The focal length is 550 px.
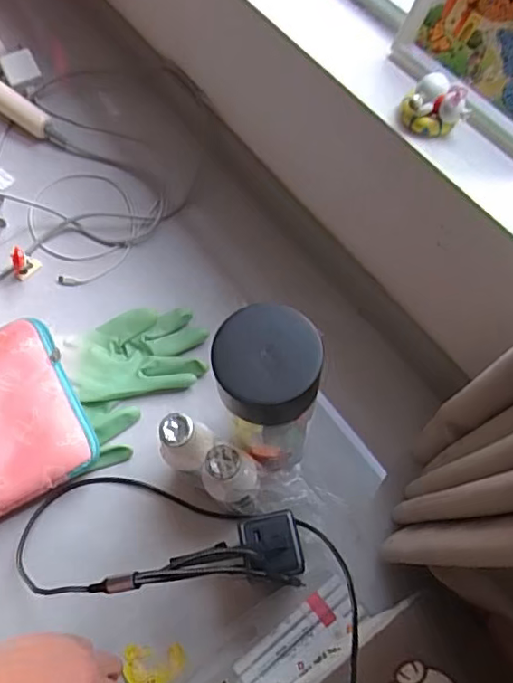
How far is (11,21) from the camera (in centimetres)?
111.3

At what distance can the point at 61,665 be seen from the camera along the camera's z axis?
1.271ft

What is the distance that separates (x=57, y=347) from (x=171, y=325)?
13.8 cm

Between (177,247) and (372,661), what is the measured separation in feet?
1.72

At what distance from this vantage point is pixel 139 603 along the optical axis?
22.32 inches

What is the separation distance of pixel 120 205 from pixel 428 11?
430mm

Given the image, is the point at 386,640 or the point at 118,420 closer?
the point at 386,640

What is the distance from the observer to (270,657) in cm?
51.3

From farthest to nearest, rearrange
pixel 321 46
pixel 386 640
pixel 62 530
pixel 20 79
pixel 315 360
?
pixel 20 79 > pixel 321 46 > pixel 62 530 > pixel 386 640 > pixel 315 360

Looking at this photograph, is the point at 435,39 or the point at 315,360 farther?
the point at 435,39

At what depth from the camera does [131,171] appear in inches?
31.17

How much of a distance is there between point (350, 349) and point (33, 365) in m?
0.37

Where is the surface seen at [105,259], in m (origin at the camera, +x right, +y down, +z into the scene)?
(-0.199, -0.108, 0.731)

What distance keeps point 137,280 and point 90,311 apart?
71 mm

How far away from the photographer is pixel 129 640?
54.5cm

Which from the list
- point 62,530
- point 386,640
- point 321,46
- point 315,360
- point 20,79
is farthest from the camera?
point 20,79

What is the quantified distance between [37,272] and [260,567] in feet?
1.61

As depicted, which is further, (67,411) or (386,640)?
(67,411)

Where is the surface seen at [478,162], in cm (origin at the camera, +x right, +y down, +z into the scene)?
(17.9, -14.4, 44.6)

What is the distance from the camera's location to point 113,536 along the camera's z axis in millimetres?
586

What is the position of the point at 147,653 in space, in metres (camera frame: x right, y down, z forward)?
(-0.107, 0.307, 0.536)

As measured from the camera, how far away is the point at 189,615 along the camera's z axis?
0.55 metres

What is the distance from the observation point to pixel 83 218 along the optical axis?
739 mm
